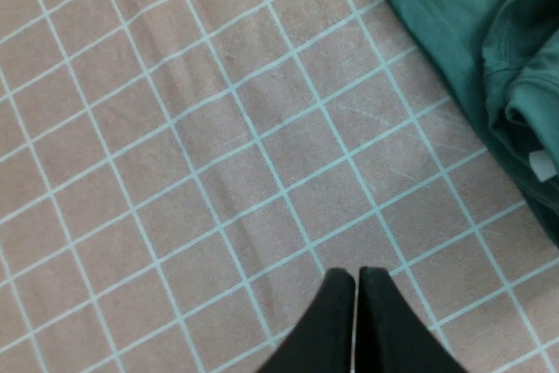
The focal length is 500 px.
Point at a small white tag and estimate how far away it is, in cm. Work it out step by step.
Position in the image: (543, 166)
Opposite edges: (535, 151), (549, 179)
Span in the image = √((549 - 535)² + (179 - 151)²) = 31 px
Actual span ≈ 1.7 cm
Depth = focal length × actual span / span in the image = 500 × 1.7 / 31 = 27.4 cm
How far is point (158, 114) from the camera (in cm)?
34.3
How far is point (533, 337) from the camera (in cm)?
29.7
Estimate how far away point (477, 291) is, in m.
0.30
